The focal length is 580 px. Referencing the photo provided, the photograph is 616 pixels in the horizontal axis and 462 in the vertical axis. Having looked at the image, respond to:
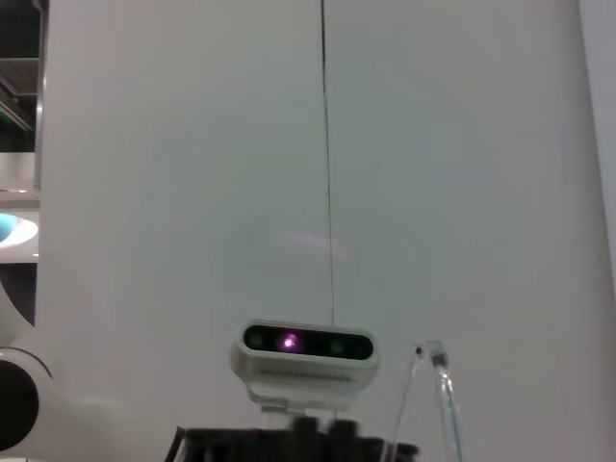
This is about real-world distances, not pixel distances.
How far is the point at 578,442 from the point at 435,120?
489mm

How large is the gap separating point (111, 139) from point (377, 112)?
0.395 meters

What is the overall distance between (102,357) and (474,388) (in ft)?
1.700

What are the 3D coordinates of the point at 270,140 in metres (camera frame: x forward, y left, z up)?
(0.861, 0.065, 0.137)

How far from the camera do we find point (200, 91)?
34.22 inches

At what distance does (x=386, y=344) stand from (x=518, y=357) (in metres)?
0.184

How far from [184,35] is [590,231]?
0.662 metres

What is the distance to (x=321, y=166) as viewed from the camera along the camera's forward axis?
0.856m

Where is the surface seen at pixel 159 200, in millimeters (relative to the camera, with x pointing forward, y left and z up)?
(850, 226, 46)

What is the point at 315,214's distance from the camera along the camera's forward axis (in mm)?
848

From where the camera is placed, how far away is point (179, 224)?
0.846 meters

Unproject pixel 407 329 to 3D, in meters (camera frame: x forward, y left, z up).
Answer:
(0.825, -0.131, -0.138)

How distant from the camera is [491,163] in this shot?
0.859m

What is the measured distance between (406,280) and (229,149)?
1.055 ft

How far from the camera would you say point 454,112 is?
0.867 m

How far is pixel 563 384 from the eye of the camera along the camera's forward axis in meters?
0.814

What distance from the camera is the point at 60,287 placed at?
2.729ft

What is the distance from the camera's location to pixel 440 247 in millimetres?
843
